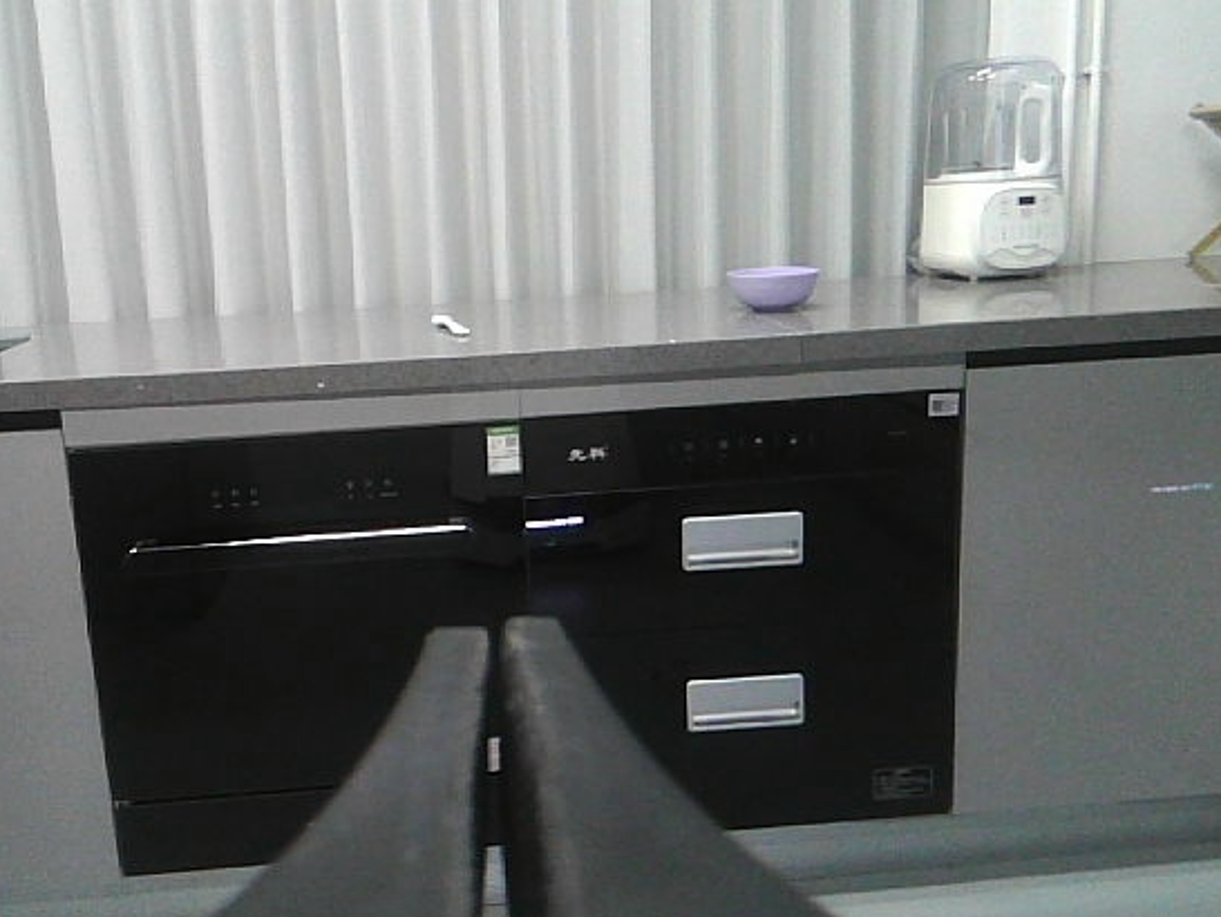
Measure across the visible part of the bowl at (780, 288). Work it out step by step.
True size ≈ 11.3 cm
Opposite edges: (732, 288), (812, 288)
Size in pixels = 812 - 732 = 80 px
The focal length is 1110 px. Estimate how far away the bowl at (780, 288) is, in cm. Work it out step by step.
Distance from the camera = focal length · true size / size in pixels = 1110 · 11.3 / 80 = 156.8 cm
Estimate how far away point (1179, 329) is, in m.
1.44
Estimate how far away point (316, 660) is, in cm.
148.9
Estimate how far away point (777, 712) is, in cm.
155.3
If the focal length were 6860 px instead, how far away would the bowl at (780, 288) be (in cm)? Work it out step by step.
Distance from the camera = focal length · true size / size in pixels = 6860 · 11.3 / 80 = 969.0 cm
